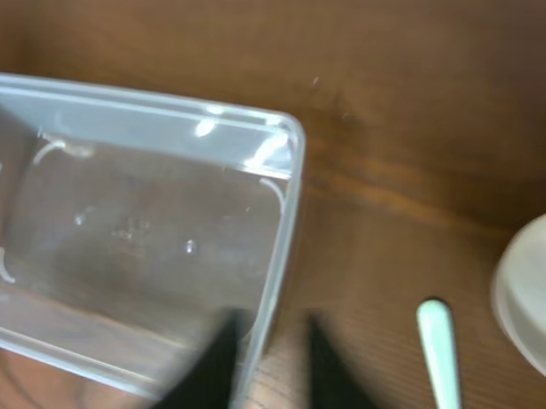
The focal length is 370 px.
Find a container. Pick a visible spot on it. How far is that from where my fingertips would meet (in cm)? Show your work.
Where the fingertips would meet: pixel (268, 337), depth ≈ 9.5 cm
Container: pixel (105, 231), depth ≈ 35.1 cm
Ahead = object depth - fingertip depth = 35.1 - 9.5 = 25.6 cm
Right of the fingertips ≈ -15.4 cm
Down from the fingertips ≈ -0.6 cm
Straight-line distance = sqrt(ahead^2 + right^2 + down^2) = sqrt(25.6^2 + (-15.4)^2 + (-0.6)^2) = 29.9 cm
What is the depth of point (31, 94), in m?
0.30
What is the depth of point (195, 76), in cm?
37.6
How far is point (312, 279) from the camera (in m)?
0.30
